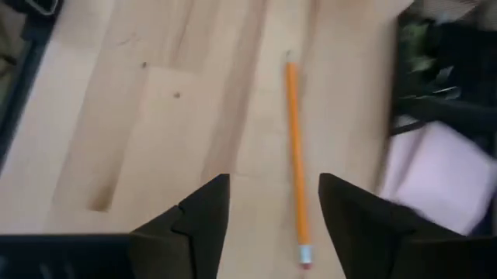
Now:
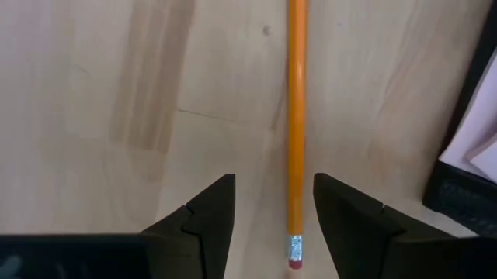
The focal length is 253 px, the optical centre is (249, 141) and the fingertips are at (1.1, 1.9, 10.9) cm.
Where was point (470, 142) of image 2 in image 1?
[393, 184]
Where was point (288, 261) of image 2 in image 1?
[300, 264]
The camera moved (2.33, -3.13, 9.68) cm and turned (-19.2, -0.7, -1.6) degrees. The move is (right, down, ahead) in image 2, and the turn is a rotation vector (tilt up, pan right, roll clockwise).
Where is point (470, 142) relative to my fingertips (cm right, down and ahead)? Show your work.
Match in image 1: (393, 184)
Lens distortion: small
With the camera's turn undone = (393, 184) rotated by (19.2, 0.7, 1.6) degrees = (397, 103)
Shift in x = 397 − 470 = -73 px
Pixels from centre = 397 − 249 = 148 px
Depth = (focal length × move right − pixels from centre × move ahead) ÷ shift = (253 × 2.33 − 148 × 9.68) ÷ (-73) = (589.49 − 1432.64) ÷ (-73) = -843.15 ÷ (-73) = 11.5 cm
Right of the camera ≈ 10.2 cm
Down from the camera ≈ 0.1 cm
Offset = (right, down, depth) − fingertips = (10.2, 0.1, 11.5) − (1.1, 1.9, 10.9) = (9.1, -1.8, 0.6) cm
Would the fingertips close on that exact spot? no
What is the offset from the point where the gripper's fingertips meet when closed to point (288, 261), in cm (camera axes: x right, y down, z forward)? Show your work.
Match in image 1: (300, 264)
Lens distortion: small
With the camera's turn undone = (300, 264) rotated by (19.2, 0.7, 1.6) degrees = (296, 172)
Shift in y = 172 − 261 = -89 px
Pixels from centre = 172 − 141 = 31 px
Depth = (focal length × move down − pixels from centre × move ahead) ÷ shift = (253 × (-3.13) − 31 × 9.68) ÷ (-89) = (-791.89 − 300.08) ÷ (-89) = -1091.97 ÷ (-89) = 12.3 cm
Right of the camera = (x − centre x) × depth ÷ focal length = (288 − 249) × 12.3 ÷ 253 = 1.9 cm
Down from the camera = (y − centre y) × depth ÷ focal length = (261 − 141) × 12.3 ÷ 253 = 5.8 cm
Offset = (right, down, depth) − fingertips = (1.9, 5.8, 12.3) − (1.1, 1.9, 10.9) = (0.8, 3.9, 1.4) cm
Would the fingertips close on that exact spot? no
